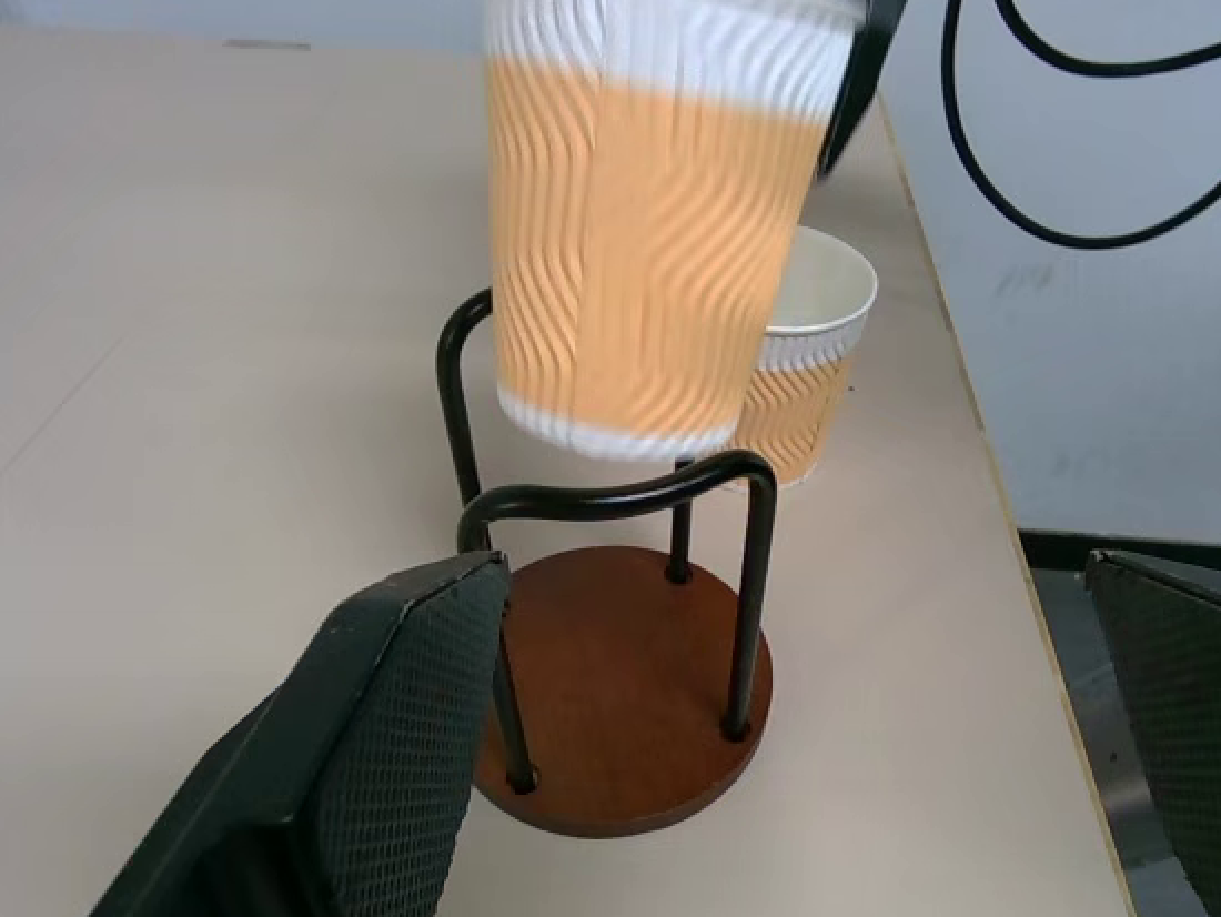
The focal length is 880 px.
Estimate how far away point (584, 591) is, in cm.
30.2
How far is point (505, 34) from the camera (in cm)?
15.2
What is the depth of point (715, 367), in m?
0.188
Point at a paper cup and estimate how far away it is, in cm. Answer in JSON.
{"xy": [660, 105], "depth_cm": 15.1}
